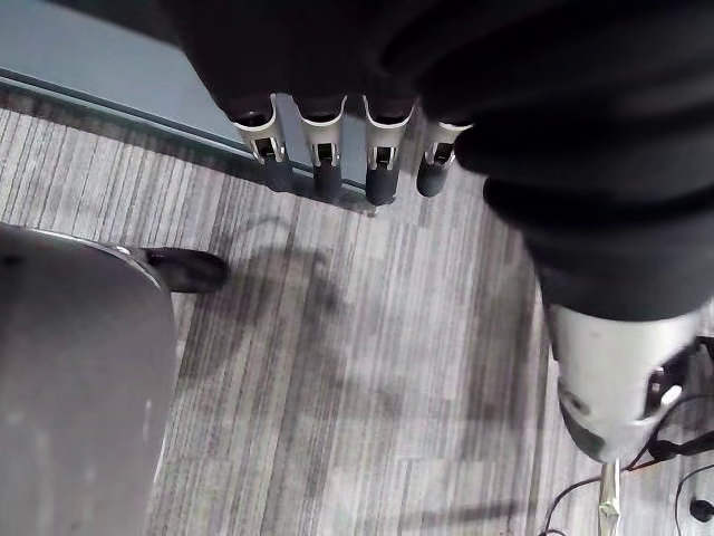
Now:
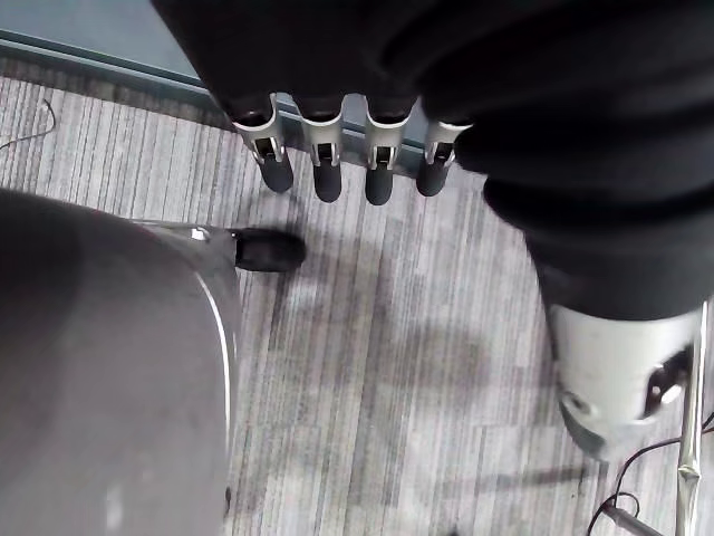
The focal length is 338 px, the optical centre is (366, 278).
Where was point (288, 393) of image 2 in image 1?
[198, 424]
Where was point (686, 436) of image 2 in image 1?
[606, 476]
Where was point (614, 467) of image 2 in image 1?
[543, 504]
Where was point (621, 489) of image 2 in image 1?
[551, 526]
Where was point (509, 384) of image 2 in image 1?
[436, 416]
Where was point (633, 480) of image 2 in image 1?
[562, 517]
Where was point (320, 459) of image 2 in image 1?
[230, 496]
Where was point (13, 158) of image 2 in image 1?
out of view
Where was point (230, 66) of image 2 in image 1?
on the gripper
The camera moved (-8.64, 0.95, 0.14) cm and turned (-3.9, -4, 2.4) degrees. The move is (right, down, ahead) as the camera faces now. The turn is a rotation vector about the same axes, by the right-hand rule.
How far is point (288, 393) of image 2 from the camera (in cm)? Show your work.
In image 1: (198, 424)
Lens distortion: small
With the camera's turn undone = (198, 424) rotated by (3.9, 4, -2.4) degrees = (236, 399)
Shift in x = 236 - 288 = -52 px
Pixels from centre = 236 - 366 = -130 px
Depth = (focal length · move right - pixels from centre · move ahead) / shift = (338 · (-8.64) - (-130) · 0.14) / (-52) = (-2920.32 - (-18.2)) / (-52) = -2902.12 / (-52) = 55.8 cm
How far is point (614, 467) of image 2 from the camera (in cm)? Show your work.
In image 1: (543, 504)
Lens distortion: small
With the camera's turn undone = (543, 504) rotated by (3.9, 4, -2.4) degrees = (575, 472)
Shift in x = 575 - 614 = -39 px
Pixels from centre = 575 - 366 = 209 px
Depth = (focal length · move right - pixels from centre · move ahead) / shift = (338 · (-8.64) - 209 · 0.14) / (-39) = (-2920.32 - 29.26) / (-39) = -2949.58 / (-39) = 75.6 cm
